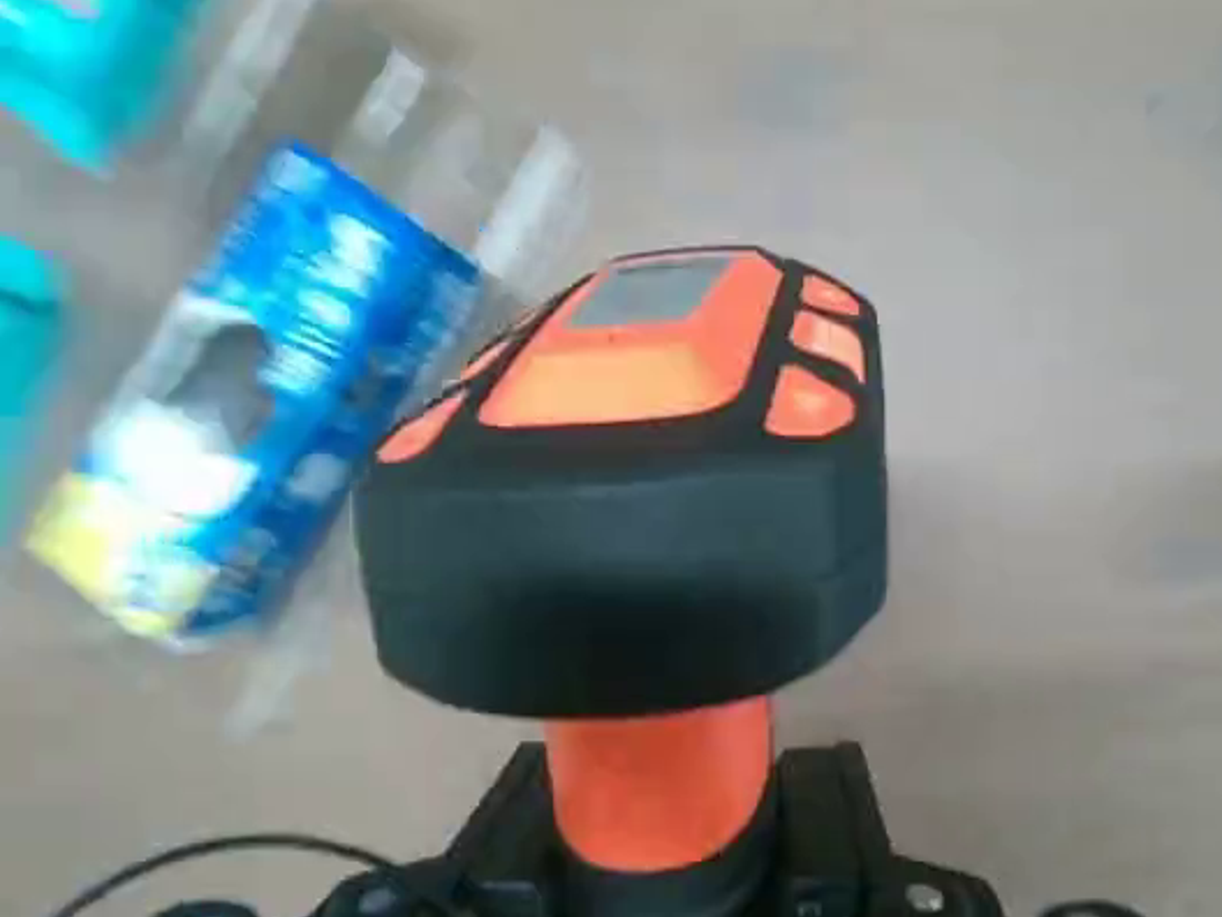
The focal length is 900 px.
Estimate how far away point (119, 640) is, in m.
0.41
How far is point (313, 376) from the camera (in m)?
0.31
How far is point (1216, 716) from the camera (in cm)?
36.4
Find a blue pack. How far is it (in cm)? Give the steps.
Position in the image: (329, 306)
Endpoints: (119, 620), (392, 207)
Apparent size = sqrt((392 - 119)^2 + (620 - 207)^2) = 495 px
Actual size ≈ 17.7 cm
Distance = focal length * actual size / apparent size = 900 * 17.7 / 495 = 32.2 cm
